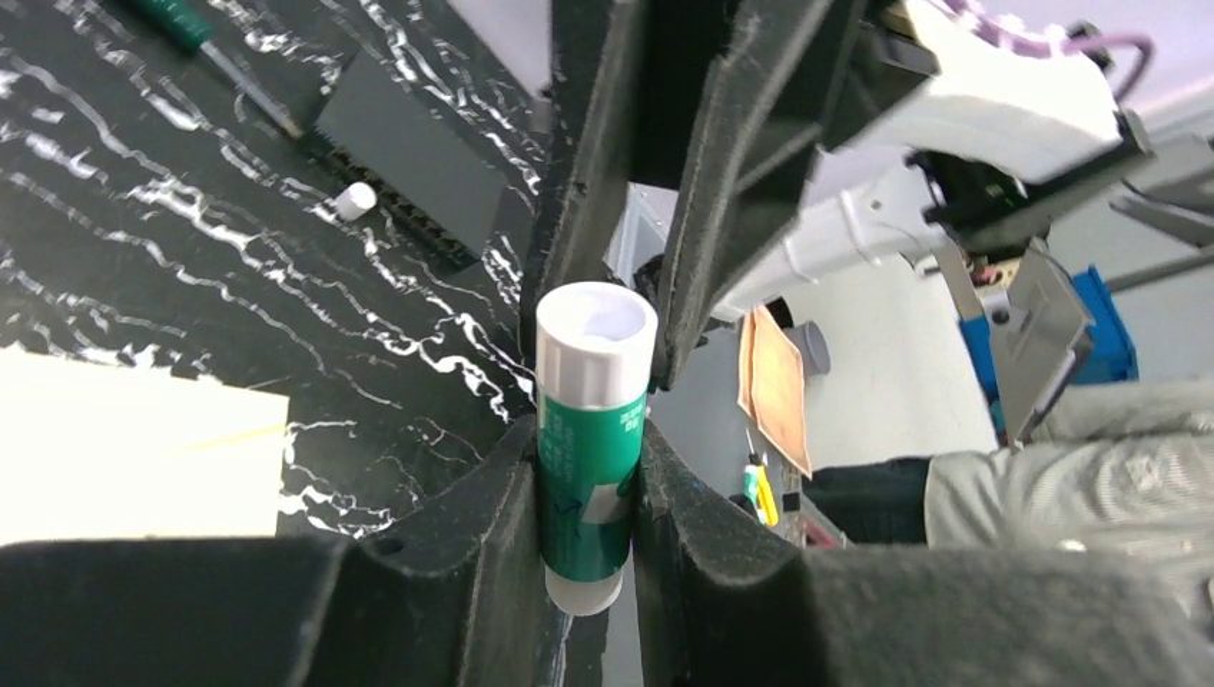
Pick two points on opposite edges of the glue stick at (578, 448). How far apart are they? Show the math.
True span ≈ 1.8 cm
Edges: (538, 448), (640, 448)
Span in pixels = 640 - 538 = 102 px
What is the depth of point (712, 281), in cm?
12.7
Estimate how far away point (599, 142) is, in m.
0.110
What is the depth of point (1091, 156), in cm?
35.9
